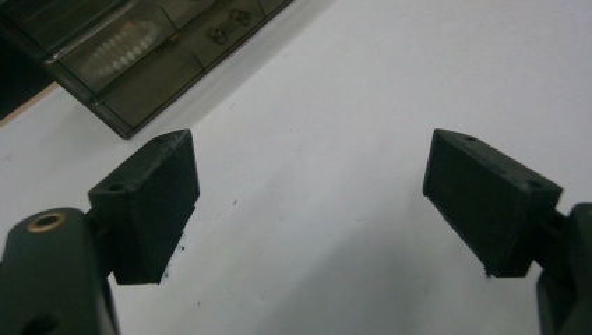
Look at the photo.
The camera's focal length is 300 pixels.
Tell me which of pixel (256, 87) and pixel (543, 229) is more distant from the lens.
pixel (256, 87)

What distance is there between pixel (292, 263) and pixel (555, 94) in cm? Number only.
14.0

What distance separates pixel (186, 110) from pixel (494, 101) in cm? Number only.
19.5

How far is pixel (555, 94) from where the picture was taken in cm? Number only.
13.6

